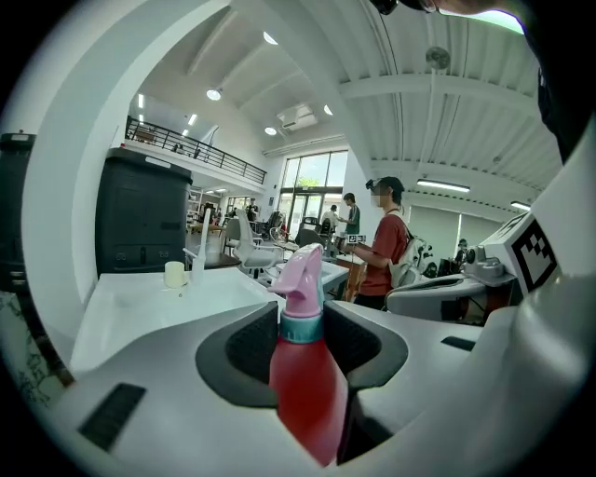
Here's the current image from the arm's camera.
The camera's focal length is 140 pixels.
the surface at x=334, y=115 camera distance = 147 centimetres
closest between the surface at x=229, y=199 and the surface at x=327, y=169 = The surface at x=327, y=169
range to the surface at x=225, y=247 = 189 centimetres
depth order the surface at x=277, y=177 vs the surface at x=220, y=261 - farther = The surface at x=277, y=177
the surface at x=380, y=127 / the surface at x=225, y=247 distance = 295 centimetres
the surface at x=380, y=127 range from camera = 165 centimetres
